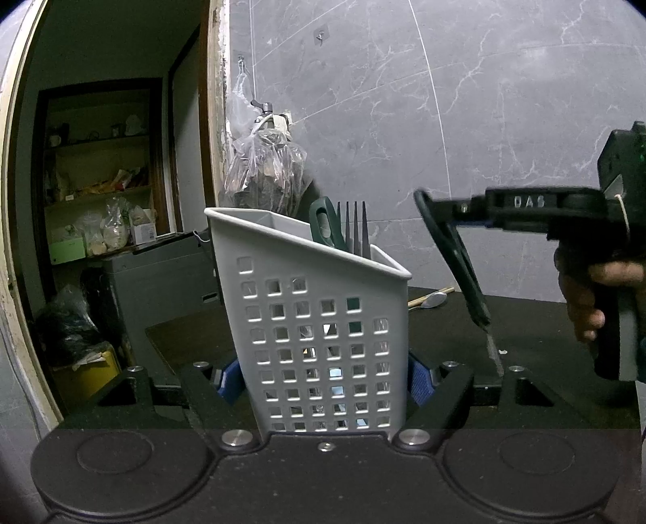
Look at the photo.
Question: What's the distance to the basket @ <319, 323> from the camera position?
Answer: about 109 mm

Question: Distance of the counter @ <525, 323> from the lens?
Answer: about 363 mm

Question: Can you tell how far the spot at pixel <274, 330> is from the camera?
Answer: about 111 mm

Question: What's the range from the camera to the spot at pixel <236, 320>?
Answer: about 111 mm

